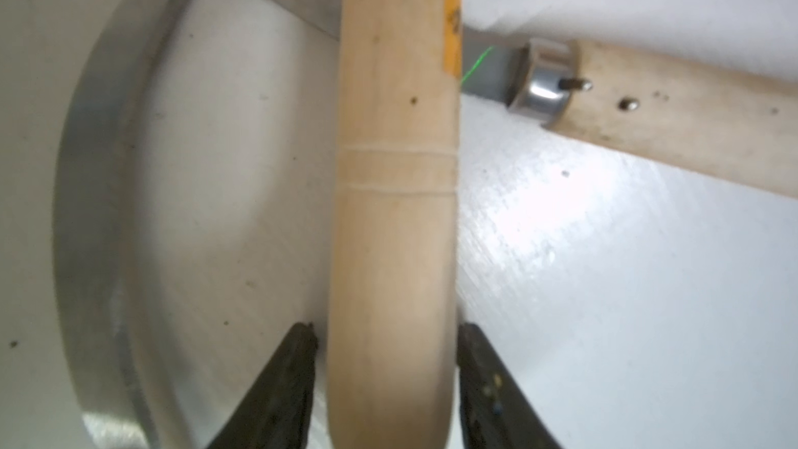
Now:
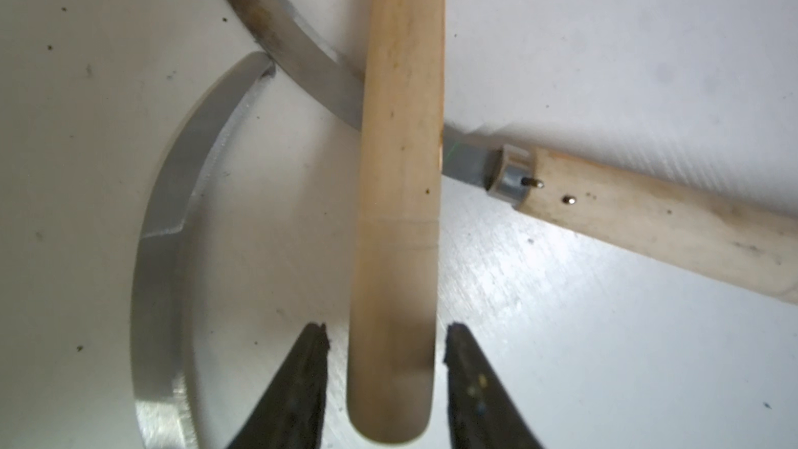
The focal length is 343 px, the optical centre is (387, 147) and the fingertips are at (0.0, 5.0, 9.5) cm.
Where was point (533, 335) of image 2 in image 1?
[570, 291]
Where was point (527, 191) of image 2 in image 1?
[568, 98]
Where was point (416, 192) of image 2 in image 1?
[397, 103]
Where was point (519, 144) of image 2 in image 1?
[551, 38]
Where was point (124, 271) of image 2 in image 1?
[45, 249]
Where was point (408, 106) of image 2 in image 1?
out of view
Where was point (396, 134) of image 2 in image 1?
[368, 21]
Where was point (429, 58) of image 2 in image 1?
out of view
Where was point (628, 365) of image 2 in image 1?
[690, 319]
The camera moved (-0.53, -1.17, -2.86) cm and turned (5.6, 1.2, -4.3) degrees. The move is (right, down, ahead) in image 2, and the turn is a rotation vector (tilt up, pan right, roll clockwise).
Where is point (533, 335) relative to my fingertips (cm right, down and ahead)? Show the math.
In image 1: (570, 291)
Lens distortion: small
Without the rotation = (570, 291) rotated by (-5.6, -1.2, 4.3) degrees = (557, 344)
Disparity in x = 557 - 533 = 24 px
Pixels from centre = 557 - 387 = 170 px
Depth = (focal length * move right - pixels from centre * move ahead) / disparity = (343 * (-0.53) - 170 * (-2.86)) / 24 = (-181.79 - (-486.2)) / 24 = 304.41 / 24 = 12.7 cm
Right of the camera: about 5.4 cm
Down from the camera: about 6.5 cm
From the fingertips = (right, down, depth) - fingertips = (5.4, 6.5, 12.7) - (0.0, 5.0, 9.5) = (5.4, 1.5, 3.2) cm
Would closing now pinch that exact spot? no
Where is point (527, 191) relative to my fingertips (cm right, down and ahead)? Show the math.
In image 1: (568, 98)
Lens distortion: small, but non-square pixels can throw off triangulation
Depth by eye: about 10.2 cm
Right of the camera = (x - centre x) * depth / focal length = (527 - 387) * 10.2 / 343 = 4.2 cm
Down from the camera = (y - centre y) * depth / focal length = (191 - 147) * 10.2 / 343 = 1.3 cm
From the fingertips = (right, down, depth) - fingertips = (4.2, 1.3, 10.2) - (0.0, 5.0, 9.5) = (4.2, -3.7, 0.7) cm
Would closing now pinch that exact spot? no
